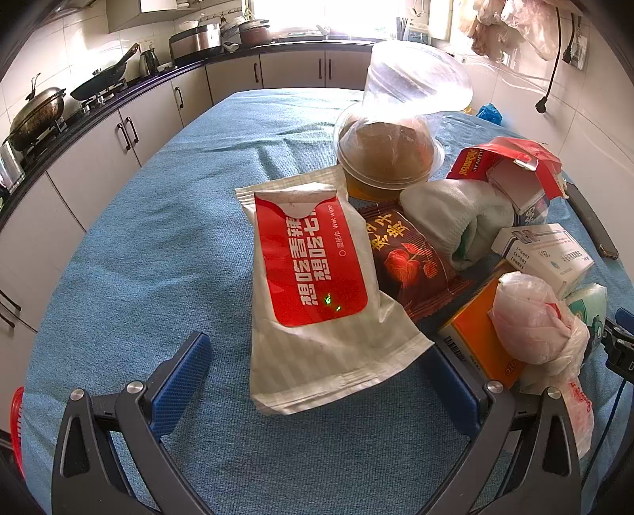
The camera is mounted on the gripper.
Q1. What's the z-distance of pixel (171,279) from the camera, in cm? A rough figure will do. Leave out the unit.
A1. 13

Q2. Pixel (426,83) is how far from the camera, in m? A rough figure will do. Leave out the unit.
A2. 0.08

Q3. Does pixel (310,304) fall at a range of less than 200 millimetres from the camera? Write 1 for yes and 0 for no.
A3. 1

